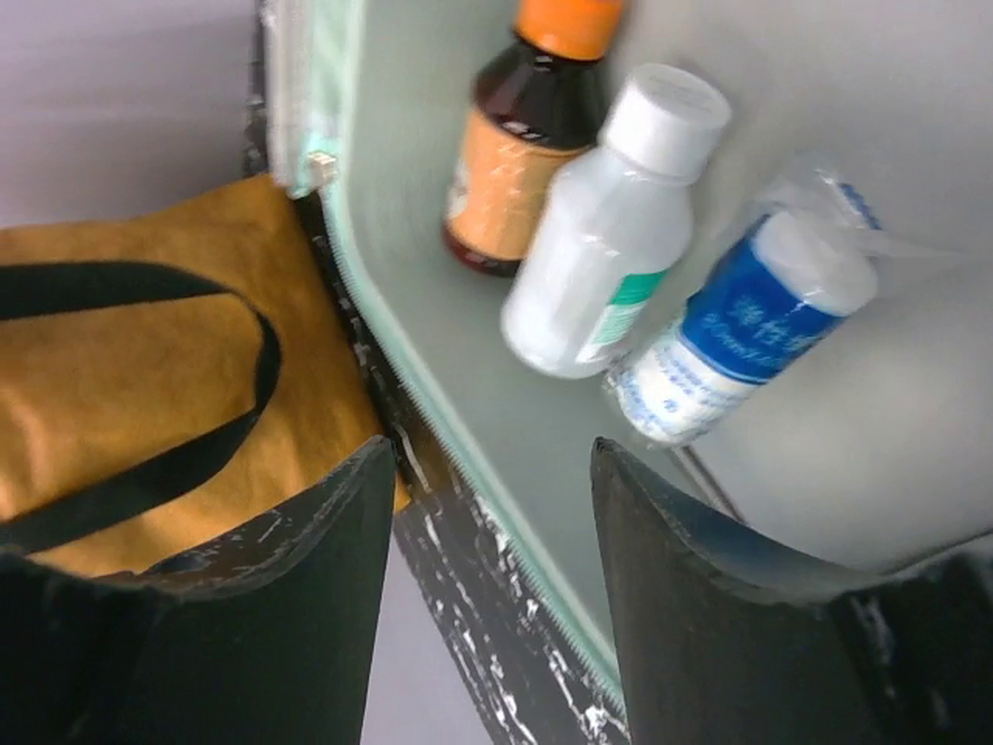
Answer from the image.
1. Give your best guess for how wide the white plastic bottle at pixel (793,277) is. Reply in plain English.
Probably around 3.2 cm.
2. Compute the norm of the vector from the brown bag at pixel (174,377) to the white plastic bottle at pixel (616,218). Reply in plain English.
The distance is about 34.8 cm.
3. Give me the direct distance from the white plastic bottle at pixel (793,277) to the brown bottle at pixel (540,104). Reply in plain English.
They're about 9.2 cm apart.
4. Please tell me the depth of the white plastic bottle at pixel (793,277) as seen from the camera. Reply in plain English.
The white plastic bottle at pixel (793,277) sits about 14.9 cm away.
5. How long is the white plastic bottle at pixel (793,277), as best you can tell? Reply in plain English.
Around 8.4 cm, longest side.
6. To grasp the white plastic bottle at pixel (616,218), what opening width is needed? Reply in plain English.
I'd estimate 4.4 cm.
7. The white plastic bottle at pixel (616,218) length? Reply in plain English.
10.3 cm or so.
